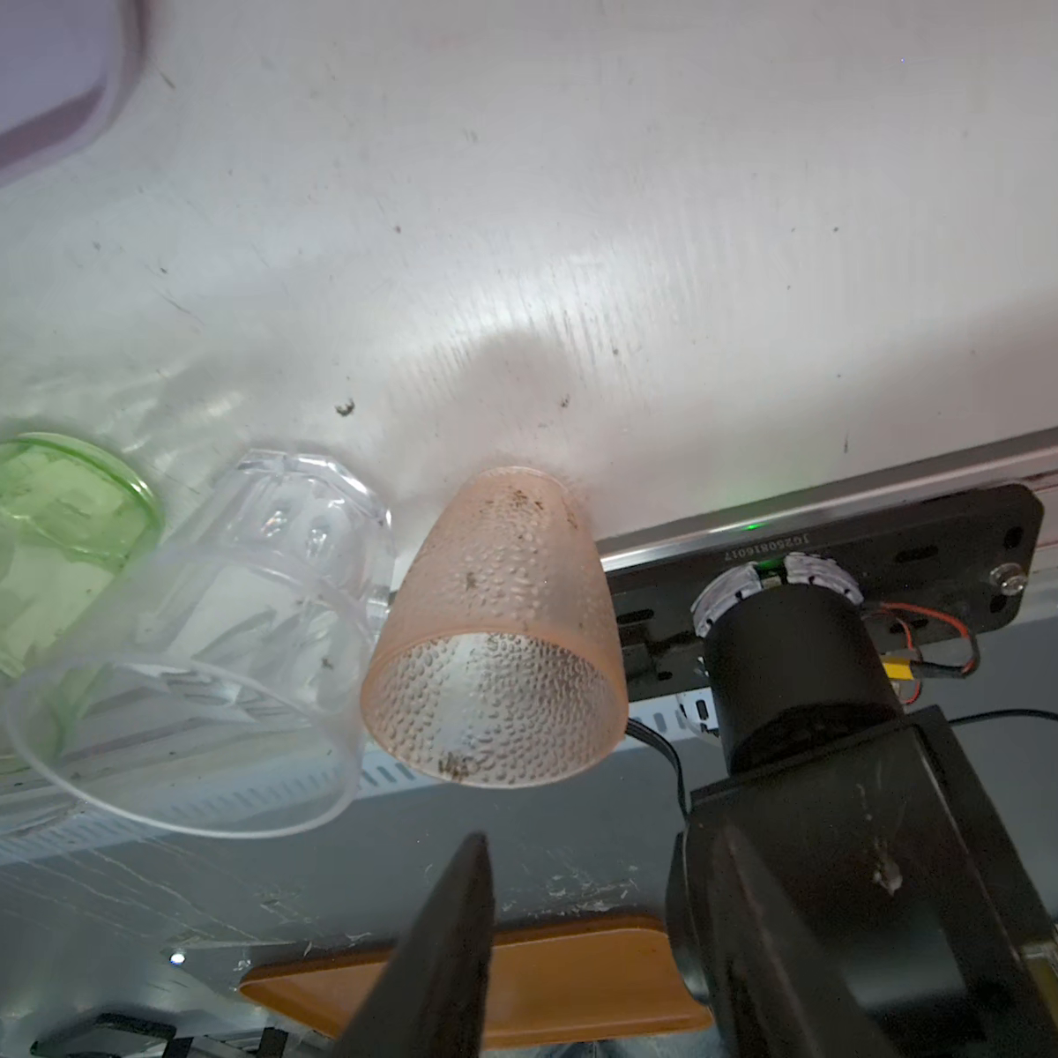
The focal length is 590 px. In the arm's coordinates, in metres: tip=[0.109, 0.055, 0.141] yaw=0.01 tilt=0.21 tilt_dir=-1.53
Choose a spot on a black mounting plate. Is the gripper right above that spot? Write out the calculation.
Black mounting plate: at (924, 553)
Going straight down, the gripper lands at: (583, 420)
Gap right in the picture ≈ 0.131 m
Gap up in the picture ≈ -0.050 m
Picture right, in the arm's axes = (cos(yaw), sin(yaw)) = (cos(0.01), sin(0.01)) = (1.000, 0.010)
Picture up, in the arm's axes = (-sin(yaw), cos(yaw)) = (-0.010, 1.000)
Move = gap right × picture right + gap up × picture up = 0.131 × (1.000, 0.010) + (-0.050) × (-0.010, 1.000) = (0.132, -0.049) m
Target = tip + move = (0.109, 0.055) + (0.132, -0.049) = (0.241, 0.006) m
Distance to move = √(0.132² + (-0.049)²) = 0.141 m
Lined up (within 0.02 m)? 0.141 ≥ 0.02, so no
